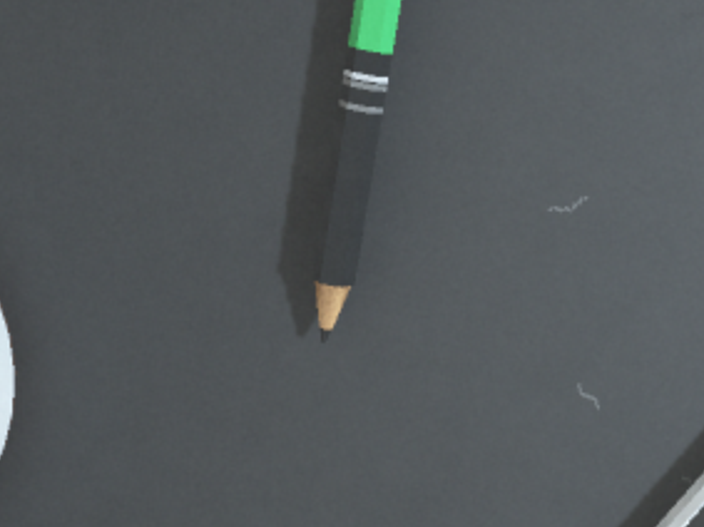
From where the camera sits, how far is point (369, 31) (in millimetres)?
221

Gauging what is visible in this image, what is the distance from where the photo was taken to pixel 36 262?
0.246 meters

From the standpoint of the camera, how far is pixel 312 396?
0.801ft

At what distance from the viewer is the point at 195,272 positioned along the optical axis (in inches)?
9.54

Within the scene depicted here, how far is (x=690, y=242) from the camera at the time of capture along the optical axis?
22.7 centimetres

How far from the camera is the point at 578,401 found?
0.776 ft

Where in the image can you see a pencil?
[369,60]

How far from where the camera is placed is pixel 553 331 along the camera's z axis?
9.23 inches

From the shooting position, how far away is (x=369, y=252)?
0.776 ft
